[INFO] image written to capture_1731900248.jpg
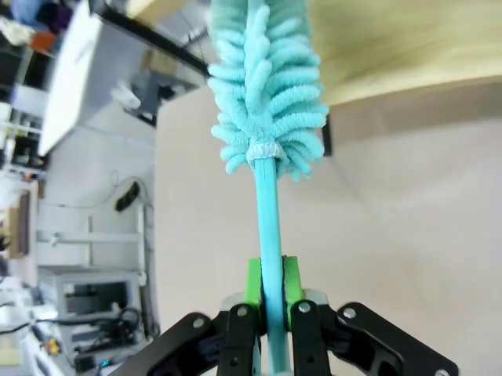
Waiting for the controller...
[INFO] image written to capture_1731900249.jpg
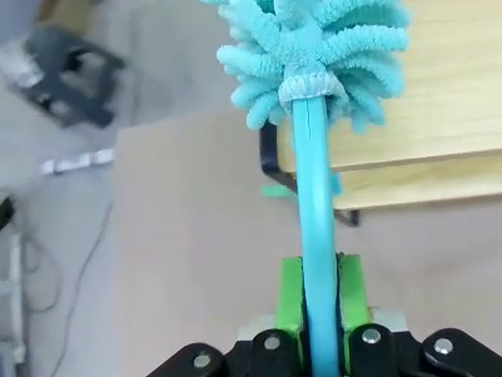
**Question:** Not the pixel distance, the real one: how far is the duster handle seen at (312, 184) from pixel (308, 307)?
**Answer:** 3.4 cm

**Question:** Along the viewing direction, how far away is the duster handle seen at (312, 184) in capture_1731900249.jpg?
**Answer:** 12.3 cm

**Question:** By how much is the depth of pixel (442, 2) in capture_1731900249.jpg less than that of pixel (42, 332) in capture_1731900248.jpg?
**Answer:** 106.9 cm

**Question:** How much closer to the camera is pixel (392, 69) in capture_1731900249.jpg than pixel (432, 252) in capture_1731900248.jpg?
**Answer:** 19.5 cm

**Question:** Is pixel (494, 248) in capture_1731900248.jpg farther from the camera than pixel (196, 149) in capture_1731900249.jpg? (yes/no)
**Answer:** no

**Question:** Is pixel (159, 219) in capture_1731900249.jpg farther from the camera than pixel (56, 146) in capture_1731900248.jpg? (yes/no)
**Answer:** no

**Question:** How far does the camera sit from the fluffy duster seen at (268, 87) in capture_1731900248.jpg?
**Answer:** 13.0 cm

